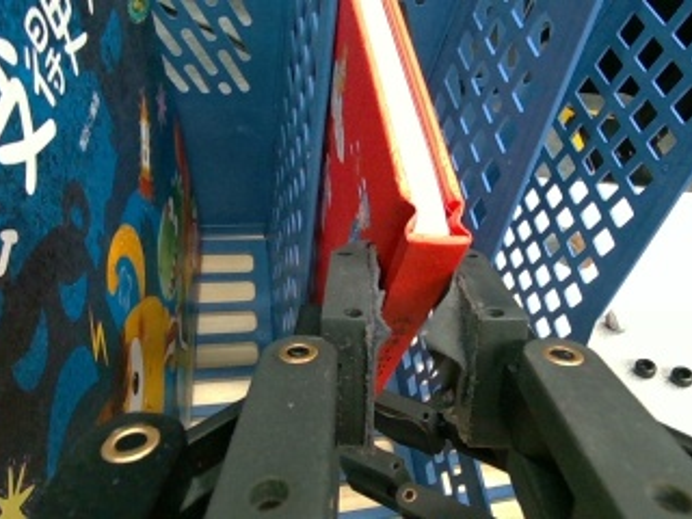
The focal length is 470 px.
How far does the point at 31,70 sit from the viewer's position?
0.343 feet

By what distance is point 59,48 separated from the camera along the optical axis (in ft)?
0.39

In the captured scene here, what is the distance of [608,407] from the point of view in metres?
0.06

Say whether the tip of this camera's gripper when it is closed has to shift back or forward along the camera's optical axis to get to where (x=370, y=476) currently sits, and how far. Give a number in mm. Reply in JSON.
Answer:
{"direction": "forward", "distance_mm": 64}

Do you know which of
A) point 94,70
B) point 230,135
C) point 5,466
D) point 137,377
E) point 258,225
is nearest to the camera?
point 5,466

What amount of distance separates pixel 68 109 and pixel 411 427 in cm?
16.0

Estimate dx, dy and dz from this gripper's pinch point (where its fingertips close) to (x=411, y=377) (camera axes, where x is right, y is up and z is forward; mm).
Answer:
(28, -68, 187)

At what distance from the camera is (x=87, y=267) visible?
0.13 metres

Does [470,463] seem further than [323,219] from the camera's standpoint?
Yes

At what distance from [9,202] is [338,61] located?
0.09 meters

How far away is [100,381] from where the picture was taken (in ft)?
0.46

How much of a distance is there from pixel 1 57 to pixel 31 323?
2.12 inches

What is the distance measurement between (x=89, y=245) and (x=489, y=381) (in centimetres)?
11.5

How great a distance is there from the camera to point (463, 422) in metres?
0.08

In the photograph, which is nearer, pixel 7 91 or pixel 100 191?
pixel 7 91

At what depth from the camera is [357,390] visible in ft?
0.26

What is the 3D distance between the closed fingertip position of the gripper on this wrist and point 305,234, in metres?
0.09

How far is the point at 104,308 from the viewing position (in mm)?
146

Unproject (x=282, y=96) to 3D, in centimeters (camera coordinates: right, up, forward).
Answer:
(-3.4, 8.8, 25.3)

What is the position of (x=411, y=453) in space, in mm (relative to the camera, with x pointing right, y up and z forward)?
(42, -123, 297)

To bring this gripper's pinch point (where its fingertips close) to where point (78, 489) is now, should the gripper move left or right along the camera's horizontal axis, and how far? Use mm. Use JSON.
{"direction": "left", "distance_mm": 44}

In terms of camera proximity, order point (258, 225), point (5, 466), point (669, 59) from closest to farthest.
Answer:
point (5, 466), point (669, 59), point (258, 225)

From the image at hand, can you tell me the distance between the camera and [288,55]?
0.731ft

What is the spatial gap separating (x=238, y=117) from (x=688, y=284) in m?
0.43

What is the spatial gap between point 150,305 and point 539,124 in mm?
169

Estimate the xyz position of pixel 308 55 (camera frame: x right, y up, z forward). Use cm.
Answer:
(-1.4, 7.5, 17.3)

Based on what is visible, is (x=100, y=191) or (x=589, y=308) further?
(x=589, y=308)
